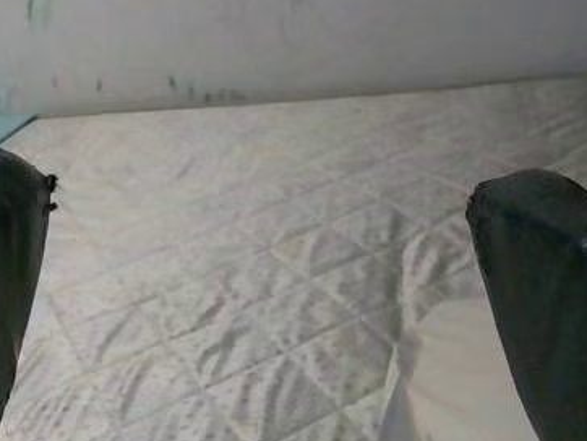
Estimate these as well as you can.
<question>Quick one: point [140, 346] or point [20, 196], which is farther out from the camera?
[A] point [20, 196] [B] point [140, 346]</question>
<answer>B</answer>
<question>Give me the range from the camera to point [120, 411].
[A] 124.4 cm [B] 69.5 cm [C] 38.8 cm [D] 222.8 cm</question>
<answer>B</answer>
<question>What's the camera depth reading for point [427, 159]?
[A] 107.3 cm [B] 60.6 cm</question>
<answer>A</answer>
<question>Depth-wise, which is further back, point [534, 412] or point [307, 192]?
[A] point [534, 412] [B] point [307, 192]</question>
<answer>B</answer>
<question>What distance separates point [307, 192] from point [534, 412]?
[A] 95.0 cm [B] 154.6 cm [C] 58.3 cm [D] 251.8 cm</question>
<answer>A</answer>
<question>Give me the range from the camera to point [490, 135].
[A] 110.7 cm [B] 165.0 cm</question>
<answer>A</answer>
